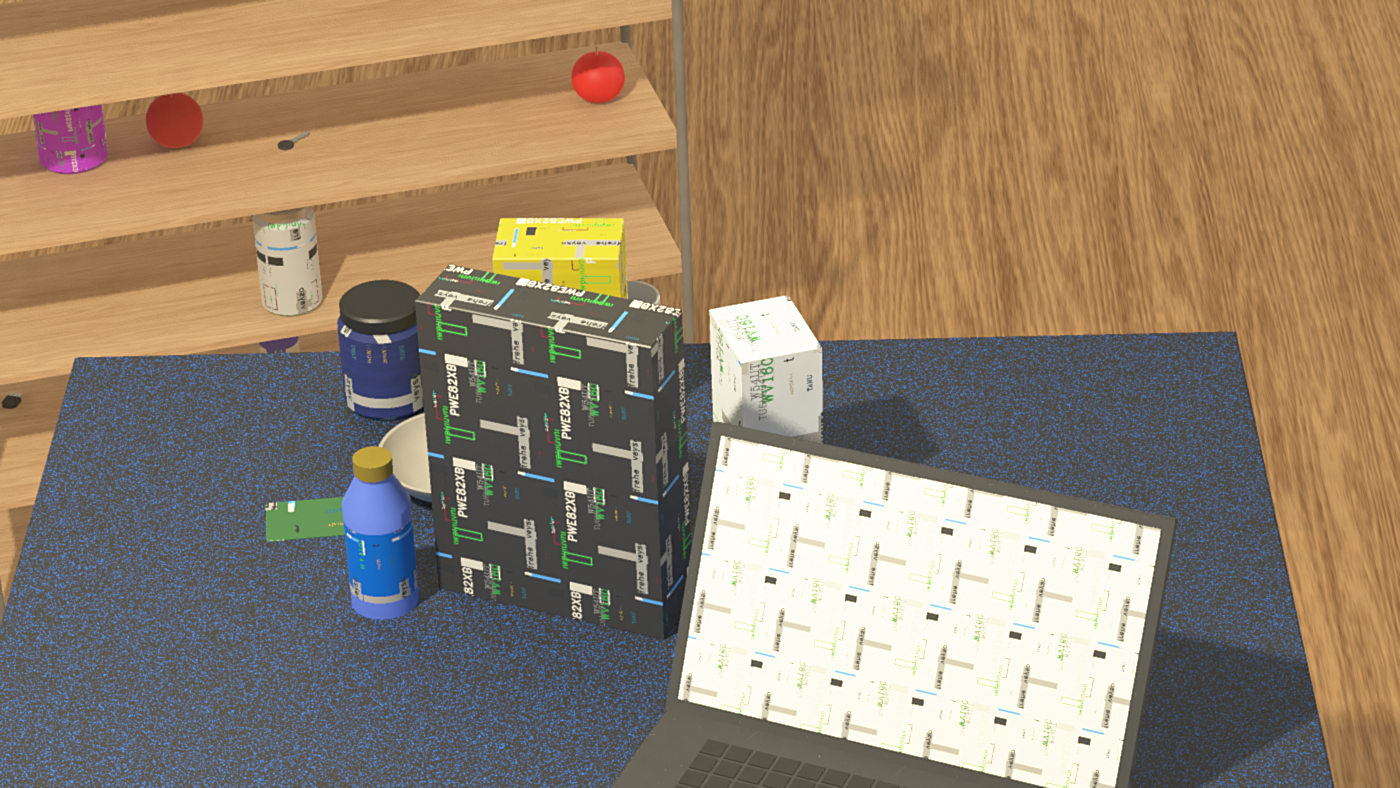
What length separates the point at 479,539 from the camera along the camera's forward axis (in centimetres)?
288.8

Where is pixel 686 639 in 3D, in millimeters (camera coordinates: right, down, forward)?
(-10, 180, 2765)

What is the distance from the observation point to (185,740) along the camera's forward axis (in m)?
2.78

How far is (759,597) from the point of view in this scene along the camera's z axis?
2.74 metres

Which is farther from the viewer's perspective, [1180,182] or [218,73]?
[1180,182]

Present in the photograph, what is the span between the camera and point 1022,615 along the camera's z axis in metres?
2.67

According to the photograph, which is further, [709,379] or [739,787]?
[709,379]

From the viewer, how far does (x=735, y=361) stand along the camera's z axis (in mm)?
2915

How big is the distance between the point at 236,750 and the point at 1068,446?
74.5 cm

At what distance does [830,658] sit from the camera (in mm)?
2724

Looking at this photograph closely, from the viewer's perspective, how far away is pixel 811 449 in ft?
8.93

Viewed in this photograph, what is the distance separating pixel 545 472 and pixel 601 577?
9.6 centimetres

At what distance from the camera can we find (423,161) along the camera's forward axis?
4.27 metres

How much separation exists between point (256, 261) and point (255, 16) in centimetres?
33.3

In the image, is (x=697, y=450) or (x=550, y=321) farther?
(x=697, y=450)

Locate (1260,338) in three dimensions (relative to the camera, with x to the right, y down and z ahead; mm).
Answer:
(723, -72, 4855)

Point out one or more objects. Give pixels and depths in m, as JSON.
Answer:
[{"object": "jar", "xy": [380, 349], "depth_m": 3.095}, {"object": "box", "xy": [557, 448], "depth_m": 2.809}]

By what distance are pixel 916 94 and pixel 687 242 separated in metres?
1.16
